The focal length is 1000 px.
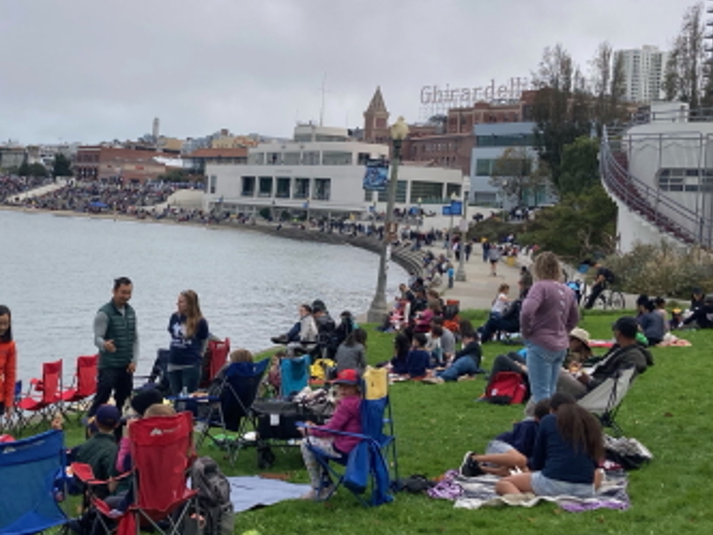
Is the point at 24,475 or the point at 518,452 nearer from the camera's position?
the point at 24,475

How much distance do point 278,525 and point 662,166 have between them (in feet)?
98.6

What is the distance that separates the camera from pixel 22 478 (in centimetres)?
642

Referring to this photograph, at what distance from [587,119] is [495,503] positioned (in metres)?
71.7

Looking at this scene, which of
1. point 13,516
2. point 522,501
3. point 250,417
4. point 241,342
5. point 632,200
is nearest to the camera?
point 13,516

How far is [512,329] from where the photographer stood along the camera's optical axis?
20692 millimetres

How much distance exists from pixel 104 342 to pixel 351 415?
361 centimetres

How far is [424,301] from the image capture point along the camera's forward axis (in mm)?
22797

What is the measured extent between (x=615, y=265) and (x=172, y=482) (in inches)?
1035

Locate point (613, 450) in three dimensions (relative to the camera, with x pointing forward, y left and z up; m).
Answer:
(9.30, -2.26, -1.62)

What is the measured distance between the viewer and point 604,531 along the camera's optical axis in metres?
7.17

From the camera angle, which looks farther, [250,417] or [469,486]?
[250,417]

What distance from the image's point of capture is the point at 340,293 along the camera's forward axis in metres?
46.1

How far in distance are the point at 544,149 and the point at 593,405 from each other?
7070 cm

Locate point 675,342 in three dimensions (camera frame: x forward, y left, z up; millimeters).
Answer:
(18044, -5449, -1285)

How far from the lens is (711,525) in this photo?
23.6 feet

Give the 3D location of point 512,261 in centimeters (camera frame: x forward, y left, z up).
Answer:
(5682, -851, 38)

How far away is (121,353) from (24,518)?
477cm

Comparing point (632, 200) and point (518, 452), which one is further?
point (632, 200)

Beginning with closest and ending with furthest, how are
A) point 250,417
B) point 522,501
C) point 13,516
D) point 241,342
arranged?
point 13,516 < point 522,501 < point 250,417 < point 241,342

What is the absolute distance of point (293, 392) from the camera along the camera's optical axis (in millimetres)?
12785

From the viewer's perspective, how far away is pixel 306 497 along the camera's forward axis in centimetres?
861

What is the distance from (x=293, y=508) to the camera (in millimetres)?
8290
